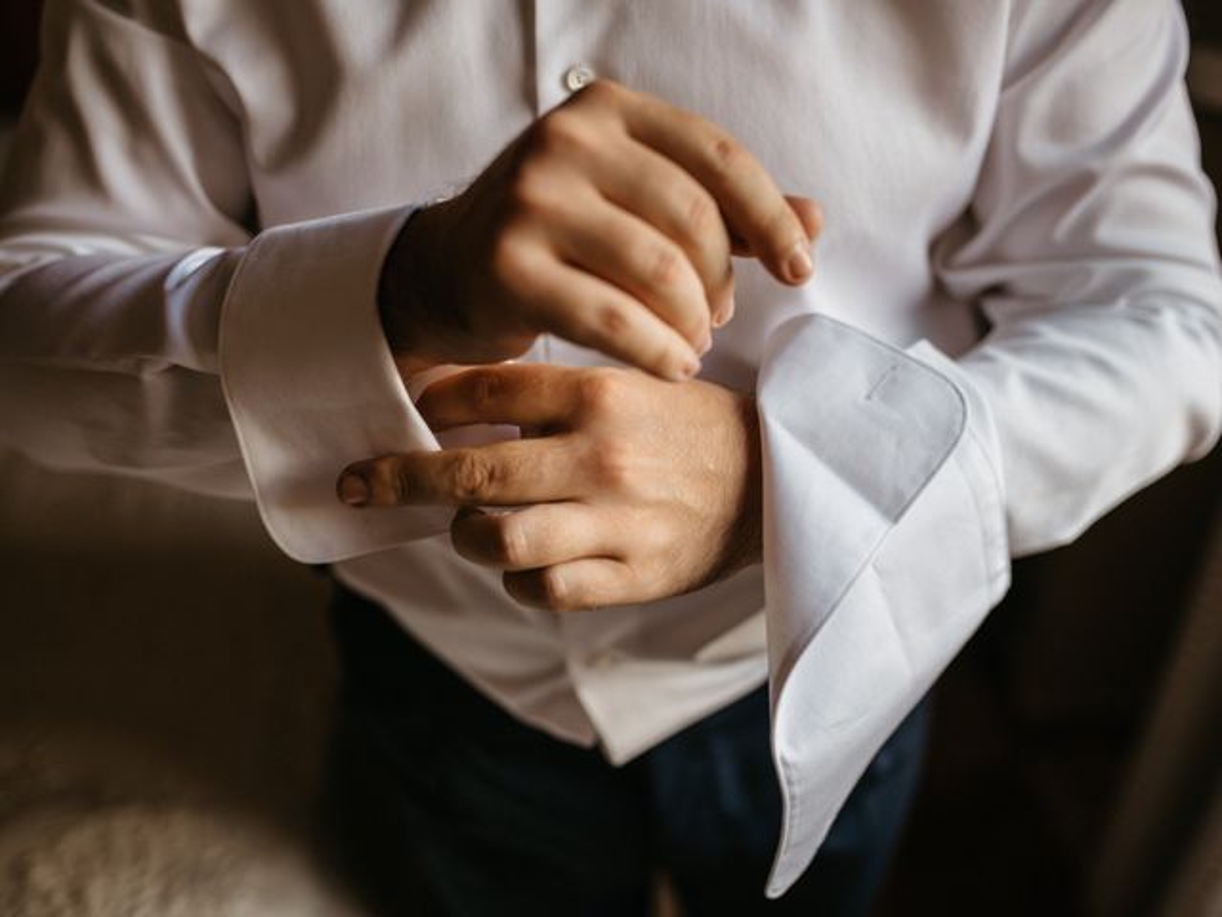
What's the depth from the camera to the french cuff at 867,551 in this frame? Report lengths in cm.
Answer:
65.8 cm
